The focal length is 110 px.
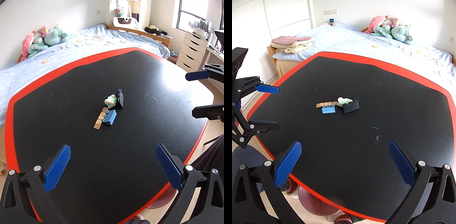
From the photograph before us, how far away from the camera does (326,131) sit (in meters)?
0.231

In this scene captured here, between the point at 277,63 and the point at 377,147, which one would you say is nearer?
the point at 377,147

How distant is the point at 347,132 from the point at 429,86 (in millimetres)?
375

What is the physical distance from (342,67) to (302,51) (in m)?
0.484

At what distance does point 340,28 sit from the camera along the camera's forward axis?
1.013m

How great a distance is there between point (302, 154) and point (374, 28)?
54.05 inches

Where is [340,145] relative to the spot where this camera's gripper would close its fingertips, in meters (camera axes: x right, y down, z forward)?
(-0.008, 0.032, 0.081)

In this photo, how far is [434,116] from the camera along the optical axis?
232mm

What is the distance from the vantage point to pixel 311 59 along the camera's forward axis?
462mm

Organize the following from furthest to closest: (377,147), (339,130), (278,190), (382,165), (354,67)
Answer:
1. (354,67)
2. (339,130)
3. (377,147)
4. (382,165)
5. (278,190)

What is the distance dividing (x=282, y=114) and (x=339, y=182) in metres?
0.228

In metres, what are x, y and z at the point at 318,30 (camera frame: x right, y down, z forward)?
(-0.298, -0.937, 0.925)

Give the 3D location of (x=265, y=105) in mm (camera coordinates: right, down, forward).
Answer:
(-273, -24, 296)

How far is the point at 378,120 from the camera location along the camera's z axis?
240 millimetres

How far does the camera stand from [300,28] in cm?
125.0

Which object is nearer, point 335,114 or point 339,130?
point 339,130

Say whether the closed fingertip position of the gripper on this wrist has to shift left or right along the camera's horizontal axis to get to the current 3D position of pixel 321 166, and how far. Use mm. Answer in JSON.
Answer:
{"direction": "left", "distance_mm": 45}

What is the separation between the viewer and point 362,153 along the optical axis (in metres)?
0.197

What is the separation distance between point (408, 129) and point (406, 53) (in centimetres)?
75.0

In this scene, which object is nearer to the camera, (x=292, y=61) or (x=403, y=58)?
(x=403, y=58)

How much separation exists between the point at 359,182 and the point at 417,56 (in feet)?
3.265

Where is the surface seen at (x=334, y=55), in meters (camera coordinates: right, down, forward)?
(-0.045, -0.278, 0.470)

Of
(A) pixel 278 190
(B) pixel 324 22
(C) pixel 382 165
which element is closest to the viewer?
(A) pixel 278 190

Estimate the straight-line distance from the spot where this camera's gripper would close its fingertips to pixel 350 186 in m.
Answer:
0.104

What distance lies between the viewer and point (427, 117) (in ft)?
0.767

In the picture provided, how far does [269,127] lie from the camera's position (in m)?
0.134

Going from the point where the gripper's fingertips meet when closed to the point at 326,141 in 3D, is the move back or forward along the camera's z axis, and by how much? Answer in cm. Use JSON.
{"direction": "forward", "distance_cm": 8.7}
